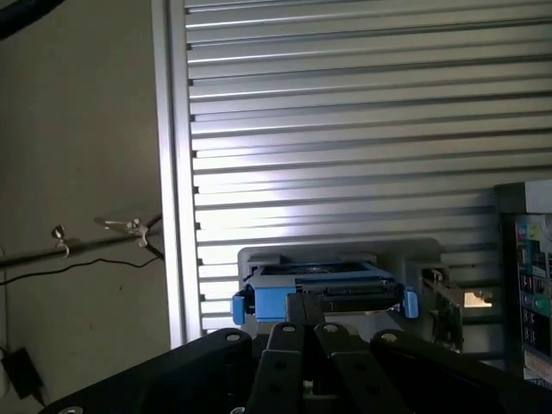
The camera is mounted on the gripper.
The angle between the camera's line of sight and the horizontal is 87°.
